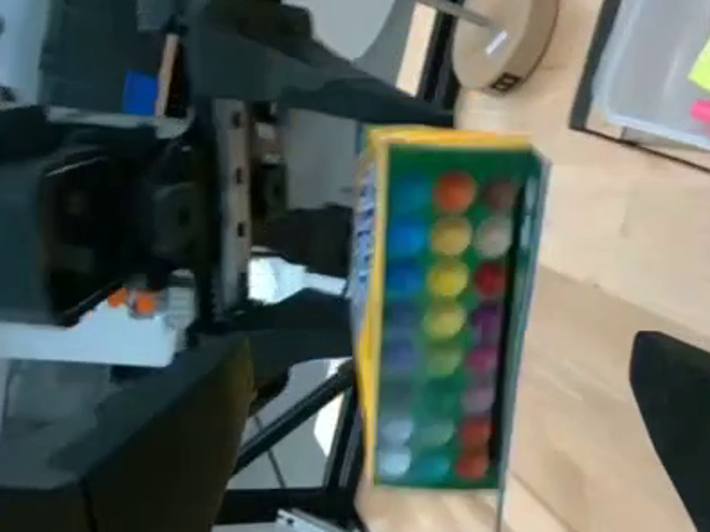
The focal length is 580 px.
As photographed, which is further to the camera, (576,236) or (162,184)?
(576,236)

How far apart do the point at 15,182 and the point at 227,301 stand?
0.085 metres

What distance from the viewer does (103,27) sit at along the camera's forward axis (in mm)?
4176

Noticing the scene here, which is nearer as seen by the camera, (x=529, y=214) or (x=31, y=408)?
(x=529, y=214)

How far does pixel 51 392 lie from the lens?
18.441ft

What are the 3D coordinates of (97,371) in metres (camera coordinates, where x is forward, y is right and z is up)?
(5.779, -2.496, -1.023)

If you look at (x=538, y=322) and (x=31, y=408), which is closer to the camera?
(x=538, y=322)

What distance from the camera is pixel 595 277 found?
0.468 m

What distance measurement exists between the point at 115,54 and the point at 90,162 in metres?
4.593

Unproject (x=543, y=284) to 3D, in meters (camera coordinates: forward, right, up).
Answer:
(0.525, 0.174, -0.017)

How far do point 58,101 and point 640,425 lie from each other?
4.686m

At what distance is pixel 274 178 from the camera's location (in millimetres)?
235

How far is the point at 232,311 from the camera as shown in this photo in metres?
0.226

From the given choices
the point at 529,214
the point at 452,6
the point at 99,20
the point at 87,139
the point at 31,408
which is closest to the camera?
the point at 529,214

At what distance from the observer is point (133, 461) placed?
0.068 meters

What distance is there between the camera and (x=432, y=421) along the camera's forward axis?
4.50 inches

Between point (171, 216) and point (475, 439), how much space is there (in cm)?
13.4

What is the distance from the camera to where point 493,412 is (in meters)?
0.112

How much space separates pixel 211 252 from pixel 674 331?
1.101 ft

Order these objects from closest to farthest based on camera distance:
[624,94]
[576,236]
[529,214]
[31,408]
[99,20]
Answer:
1. [529,214]
2. [624,94]
3. [576,236]
4. [99,20]
5. [31,408]

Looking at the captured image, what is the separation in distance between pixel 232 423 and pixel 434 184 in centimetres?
5.3

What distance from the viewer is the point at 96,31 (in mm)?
4175

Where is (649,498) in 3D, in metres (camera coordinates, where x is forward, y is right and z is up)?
(0.400, 0.208, -0.164)
